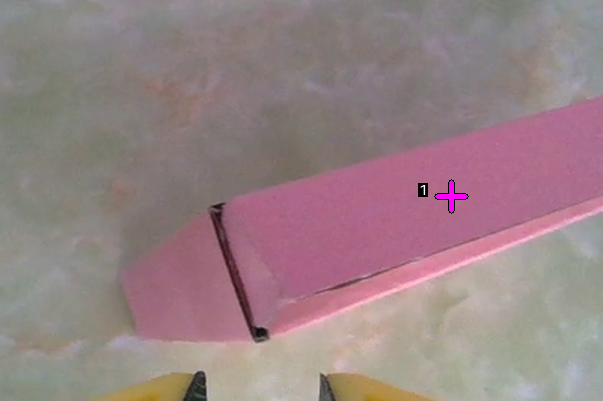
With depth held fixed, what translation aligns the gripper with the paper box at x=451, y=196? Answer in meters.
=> 0.042 meters right and 0.005 meters up
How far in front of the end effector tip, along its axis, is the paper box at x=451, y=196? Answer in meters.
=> 0.046 meters
